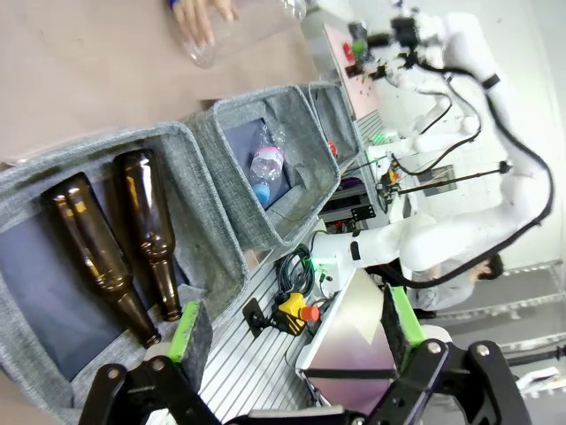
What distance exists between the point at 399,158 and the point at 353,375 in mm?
1670

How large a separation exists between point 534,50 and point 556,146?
3.393ft

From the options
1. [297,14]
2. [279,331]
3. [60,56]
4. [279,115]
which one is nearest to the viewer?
[60,56]

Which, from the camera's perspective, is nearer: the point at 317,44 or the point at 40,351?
the point at 40,351

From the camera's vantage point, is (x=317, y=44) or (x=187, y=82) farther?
(x=317, y=44)

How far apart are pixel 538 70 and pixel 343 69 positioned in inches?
92.26

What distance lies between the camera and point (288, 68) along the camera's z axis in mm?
805

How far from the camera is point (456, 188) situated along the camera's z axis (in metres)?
3.05

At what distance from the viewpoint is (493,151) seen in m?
2.69

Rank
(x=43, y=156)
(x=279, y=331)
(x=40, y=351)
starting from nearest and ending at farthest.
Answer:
(x=43, y=156)
(x=40, y=351)
(x=279, y=331)

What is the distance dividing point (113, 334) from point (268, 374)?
511 mm

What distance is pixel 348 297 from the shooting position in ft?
3.64

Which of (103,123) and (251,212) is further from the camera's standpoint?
(251,212)

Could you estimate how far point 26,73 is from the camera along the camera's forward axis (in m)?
0.24

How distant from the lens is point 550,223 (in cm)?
275.0

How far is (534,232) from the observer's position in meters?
2.87

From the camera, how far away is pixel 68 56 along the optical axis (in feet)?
0.94

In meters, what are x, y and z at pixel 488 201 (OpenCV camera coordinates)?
(2.188, -0.168, 2.943)

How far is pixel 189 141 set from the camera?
1.158ft

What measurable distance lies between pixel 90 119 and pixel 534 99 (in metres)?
3.62

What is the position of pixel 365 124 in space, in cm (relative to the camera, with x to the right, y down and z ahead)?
(54.6, -61.9, 203.5)

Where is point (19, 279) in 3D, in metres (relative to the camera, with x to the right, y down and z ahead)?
(-0.243, 0.057, 0.219)

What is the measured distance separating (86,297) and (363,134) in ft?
6.32
